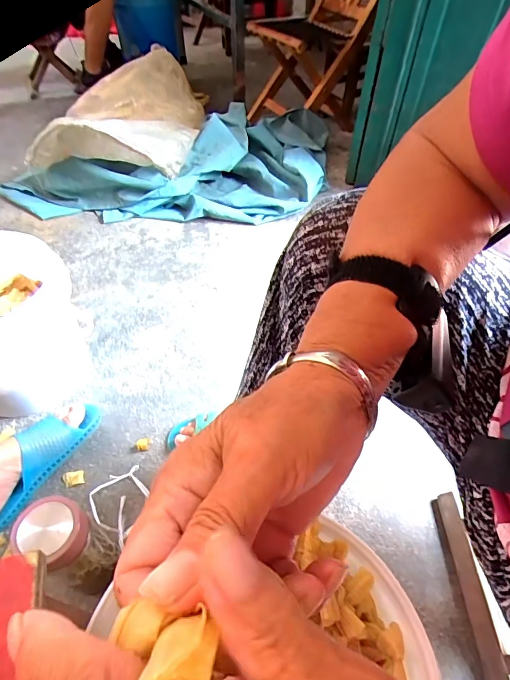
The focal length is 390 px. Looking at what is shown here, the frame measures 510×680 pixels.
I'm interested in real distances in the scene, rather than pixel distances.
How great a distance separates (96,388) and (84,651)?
654mm

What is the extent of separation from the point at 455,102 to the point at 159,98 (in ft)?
4.144

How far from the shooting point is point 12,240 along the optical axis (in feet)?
2.130

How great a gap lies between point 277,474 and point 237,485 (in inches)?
0.55

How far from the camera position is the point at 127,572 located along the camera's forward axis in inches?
5.18

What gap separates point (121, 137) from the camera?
90.8 cm

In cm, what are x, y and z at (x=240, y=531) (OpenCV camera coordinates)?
(-0.5, 6.4, 13.0)

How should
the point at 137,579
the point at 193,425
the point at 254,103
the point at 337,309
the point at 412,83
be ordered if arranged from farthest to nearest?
the point at 254,103 → the point at 412,83 → the point at 193,425 → the point at 337,309 → the point at 137,579

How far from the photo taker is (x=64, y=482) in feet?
1.991

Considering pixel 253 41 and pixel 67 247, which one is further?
pixel 253 41

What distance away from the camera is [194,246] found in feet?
3.336

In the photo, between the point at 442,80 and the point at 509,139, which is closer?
the point at 509,139

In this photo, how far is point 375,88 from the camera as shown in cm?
106.5

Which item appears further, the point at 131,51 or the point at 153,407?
the point at 131,51

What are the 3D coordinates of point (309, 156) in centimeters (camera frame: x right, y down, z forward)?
(16.9, -57.3, 122.1)

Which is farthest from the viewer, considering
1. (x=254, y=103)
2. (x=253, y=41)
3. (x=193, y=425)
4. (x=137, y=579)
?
(x=253, y=41)

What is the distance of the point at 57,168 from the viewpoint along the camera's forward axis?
994 millimetres

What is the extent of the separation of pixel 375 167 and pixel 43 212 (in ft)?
3.215

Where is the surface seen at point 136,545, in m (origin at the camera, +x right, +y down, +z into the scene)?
(-0.041, 0.071, 0.135)

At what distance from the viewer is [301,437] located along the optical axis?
14.2cm

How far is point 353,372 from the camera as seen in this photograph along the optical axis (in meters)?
0.177

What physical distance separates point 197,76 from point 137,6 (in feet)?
1.480

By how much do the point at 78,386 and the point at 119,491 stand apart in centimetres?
21.2
